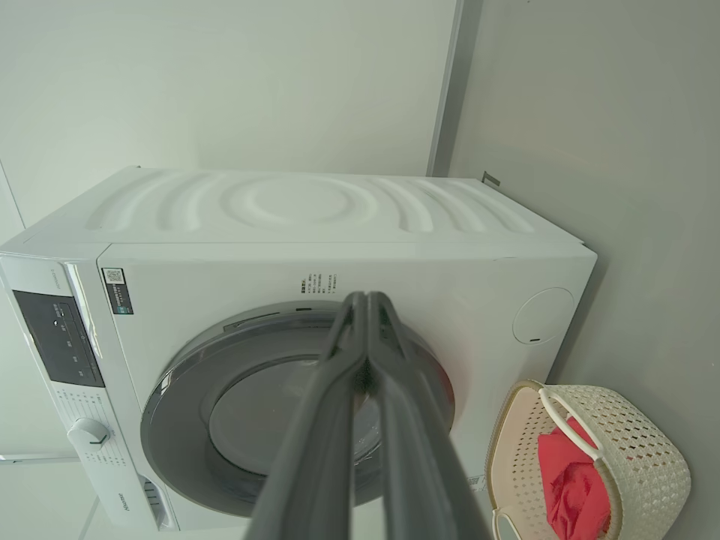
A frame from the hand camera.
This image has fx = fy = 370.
**Question:** quick q: the basket @ x=647, y=434 under 1000 mm from the cam? Yes or no?
**Answer:** Yes.

**Question:** Please determine how far apart the basket @ x=647, y=434 and pixel x=94, y=445 are. (in mm) Tell me briefly.
**Answer:** ~797 mm

**Question:** Along the viewing direction, how far away is pixel x=5, y=34? (in mm) Tell me briefly.
**Answer:** That's 763 mm.

**Question:** I wonder if pixel x=297, y=213 is further away from the camera than pixel x=685, y=335. Yes or no?
**Answer:** Yes.

**Question:** Which one is more distant from the lens: pixel x=194, y=347 or pixel x=94, y=445? Tell me briefly.
**Answer:** Pixel x=94, y=445 is deeper.

**Question:** What's the distance from my viewpoint to pixel x=593, y=102? (in mm) Tell me briefly.
**Answer:** Around 614 mm.

**Question:** What's the distance from my viewpoint to pixel x=40, y=30? (in mm) Tell me briefly.
**Answer:** Roughly 773 mm from the viewpoint.

